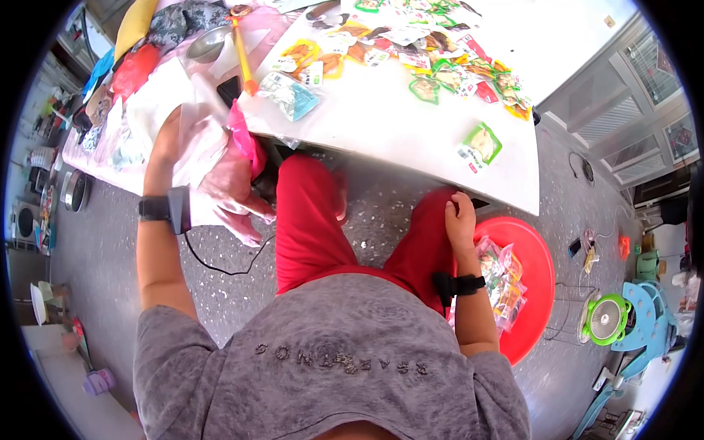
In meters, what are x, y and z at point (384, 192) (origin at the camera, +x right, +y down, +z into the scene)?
(0.133, -0.110, 0.922)

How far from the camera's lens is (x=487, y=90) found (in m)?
0.479

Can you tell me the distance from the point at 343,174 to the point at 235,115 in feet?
1.638

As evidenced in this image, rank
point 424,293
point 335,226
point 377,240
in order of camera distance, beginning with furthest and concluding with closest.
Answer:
point 377,240
point 335,226
point 424,293

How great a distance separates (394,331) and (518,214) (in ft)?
3.508

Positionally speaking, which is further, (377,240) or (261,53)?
(377,240)

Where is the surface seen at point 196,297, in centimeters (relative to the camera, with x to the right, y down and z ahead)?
(-69.9, 34.7, 81.8)

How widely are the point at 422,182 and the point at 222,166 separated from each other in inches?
29.39

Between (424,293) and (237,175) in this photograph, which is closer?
(424,293)

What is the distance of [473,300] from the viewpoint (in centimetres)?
35.6

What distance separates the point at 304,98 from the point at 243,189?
0.911ft

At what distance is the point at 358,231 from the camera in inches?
35.06

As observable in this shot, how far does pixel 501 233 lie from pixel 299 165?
0.920m

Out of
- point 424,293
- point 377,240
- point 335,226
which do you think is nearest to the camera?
point 424,293

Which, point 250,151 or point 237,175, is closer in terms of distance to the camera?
point 250,151

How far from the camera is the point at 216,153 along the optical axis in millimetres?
465

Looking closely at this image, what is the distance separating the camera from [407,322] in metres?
0.231

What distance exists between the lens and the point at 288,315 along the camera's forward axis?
0.231 metres

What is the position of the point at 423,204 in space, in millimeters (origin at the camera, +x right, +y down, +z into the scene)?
(165, -35, 515)

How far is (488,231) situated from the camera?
86.4 centimetres

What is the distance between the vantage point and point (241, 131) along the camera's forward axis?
442 mm

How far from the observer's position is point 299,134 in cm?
43.8

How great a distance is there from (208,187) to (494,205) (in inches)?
29.84
